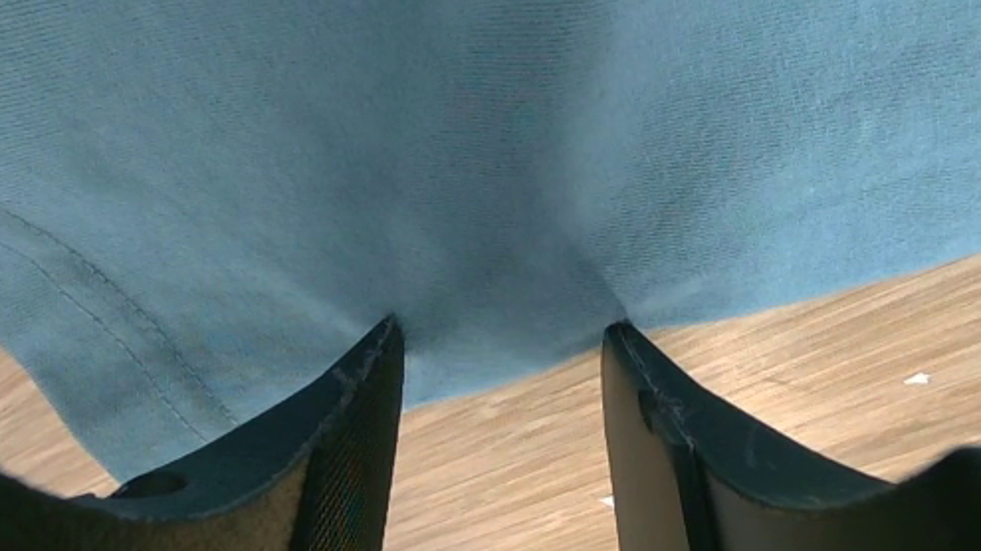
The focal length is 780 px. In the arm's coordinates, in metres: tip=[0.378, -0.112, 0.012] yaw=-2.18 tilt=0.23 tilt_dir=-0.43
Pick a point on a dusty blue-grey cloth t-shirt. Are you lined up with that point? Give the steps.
Dusty blue-grey cloth t-shirt: at (516, 58)
Going straight down, the gripper lands at: (507, 336)
Offset right in the image ≈ 0.001 m
Offset up in the image ≈ 0.058 m
Image right, in the arm's axes = (cos(yaw), sin(yaw)) = (cos(-2.18), sin(-2.18)) = (-0.572, -0.820)
Image up, in the arm's axes = (-sin(yaw), cos(yaw)) = (0.820, -0.572)
Move = offset right × image right + offset up × image up = 0.001 × (-0.572, -0.820) + 0.058 × (0.820, -0.572) = (0.047, -0.034) m
Target = tip + move = (0.378, -0.112) + (0.047, -0.034) = (0.425, -0.146) m
Length of the move = √(0.047² + (-0.034)²) = 0.058 m
Lined up (within 0.02 m)? 0.058 ≥ 0.02, so no
